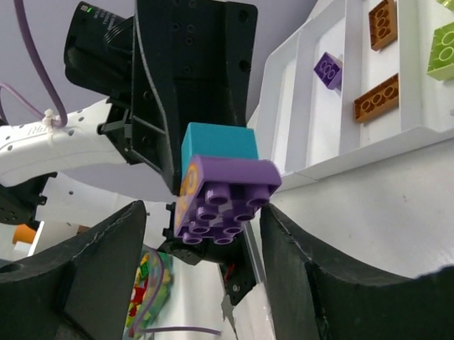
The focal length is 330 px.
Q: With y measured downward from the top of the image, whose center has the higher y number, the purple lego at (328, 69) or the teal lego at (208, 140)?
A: the teal lego
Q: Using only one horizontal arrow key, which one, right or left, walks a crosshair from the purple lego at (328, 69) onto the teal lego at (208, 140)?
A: left
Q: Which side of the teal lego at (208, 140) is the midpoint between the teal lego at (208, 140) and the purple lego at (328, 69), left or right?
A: right
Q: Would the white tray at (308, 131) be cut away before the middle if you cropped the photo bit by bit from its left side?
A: no
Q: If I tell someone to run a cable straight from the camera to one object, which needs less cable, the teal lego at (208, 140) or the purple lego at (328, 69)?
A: the teal lego
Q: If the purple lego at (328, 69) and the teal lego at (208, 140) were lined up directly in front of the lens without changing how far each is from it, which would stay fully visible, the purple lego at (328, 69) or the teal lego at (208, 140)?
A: the teal lego
